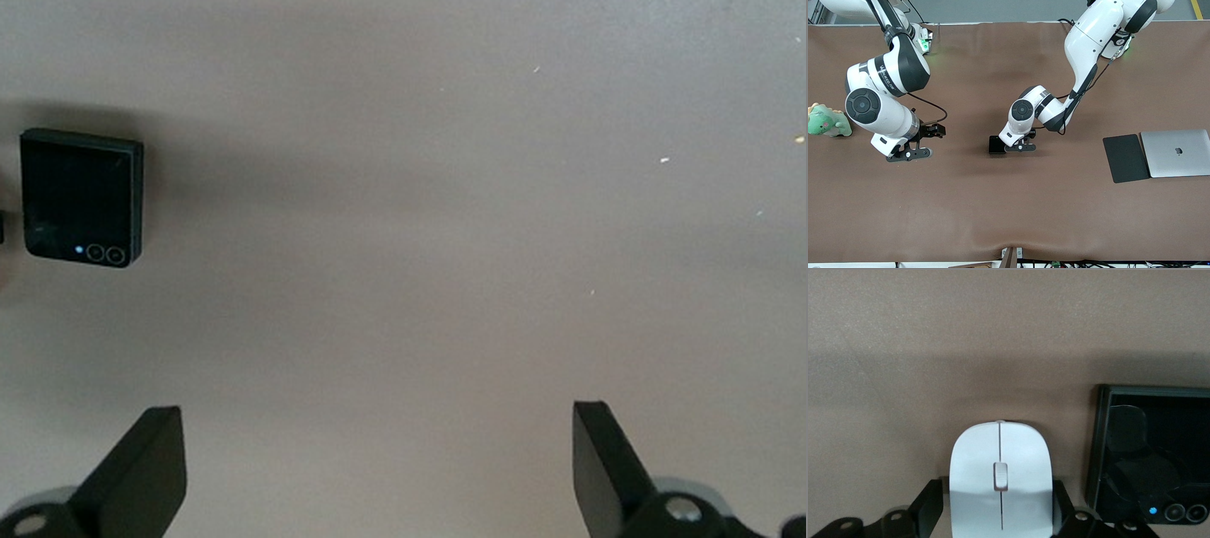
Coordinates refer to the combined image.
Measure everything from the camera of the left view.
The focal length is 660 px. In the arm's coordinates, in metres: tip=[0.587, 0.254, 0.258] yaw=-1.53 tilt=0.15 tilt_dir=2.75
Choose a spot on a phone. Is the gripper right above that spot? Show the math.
Phone: at (83, 196)
Going straight down, the gripper lands at: (427, 164)
Gap right in the image ≈ -0.216 m
Gap up in the image ≈ -0.015 m
Image right, in the arm's axes = (cos(yaw), sin(yaw)) = (cos(-1.53), sin(-1.53)) = (0.041, -0.999)
Image up, in the arm's axes = (-sin(yaw), cos(yaw)) = (0.999, 0.041)
Move = gap right × image right + gap up × image up = -0.216 × (0.041, -0.999) + (-0.015) × (0.999, 0.041) = (-0.024, 0.215) m
New position = tip + move = (0.587, 0.254) + (-0.024, 0.215) = (0.563, 0.469) m
Distance to move = √((-0.024)² + 0.215²) = 0.216 m
Lined up (within 0.02 m)? 0.216 ≥ 0.02, so no
